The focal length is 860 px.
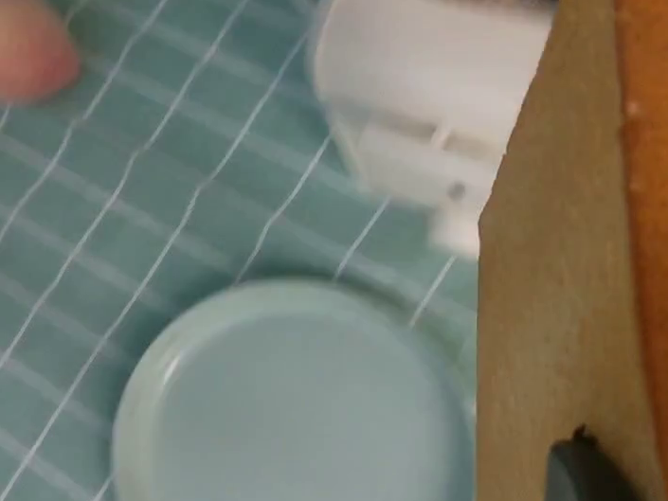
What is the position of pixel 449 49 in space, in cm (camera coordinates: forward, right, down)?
(31.0, 4.1, -7.1)

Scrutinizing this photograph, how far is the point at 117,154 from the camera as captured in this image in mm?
551

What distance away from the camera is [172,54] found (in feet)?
1.87

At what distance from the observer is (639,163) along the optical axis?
3.95 inches

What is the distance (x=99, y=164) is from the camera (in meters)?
0.55

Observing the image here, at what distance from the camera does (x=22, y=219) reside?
21.57 inches

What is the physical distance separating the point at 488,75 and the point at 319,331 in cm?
20.3

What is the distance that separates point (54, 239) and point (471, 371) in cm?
27.2

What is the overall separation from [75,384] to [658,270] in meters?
0.45

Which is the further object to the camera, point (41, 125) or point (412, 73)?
point (41, 125)

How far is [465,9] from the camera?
0.997 feet

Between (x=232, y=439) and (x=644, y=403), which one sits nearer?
(x=644, y=403)

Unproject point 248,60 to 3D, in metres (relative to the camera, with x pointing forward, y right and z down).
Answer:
(0.558, -0.055, -0.122)

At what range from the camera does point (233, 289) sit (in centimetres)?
48.8

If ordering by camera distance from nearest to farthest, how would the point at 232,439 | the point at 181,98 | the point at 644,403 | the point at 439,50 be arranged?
the point at 644,403
the point at 439,50
the point at 232,439
the point at 181,98

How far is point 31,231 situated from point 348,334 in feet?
0.73

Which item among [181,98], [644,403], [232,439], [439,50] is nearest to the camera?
[644,403]

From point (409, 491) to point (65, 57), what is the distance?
339 millimetres

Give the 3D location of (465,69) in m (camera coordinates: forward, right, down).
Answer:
(0.309, 0.046, -0.064)

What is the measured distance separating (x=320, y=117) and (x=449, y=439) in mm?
212

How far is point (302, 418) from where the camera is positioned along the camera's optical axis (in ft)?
1.49

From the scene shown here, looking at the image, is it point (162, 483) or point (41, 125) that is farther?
point (41, 125)

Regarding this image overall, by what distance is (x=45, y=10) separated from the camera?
0.53 m
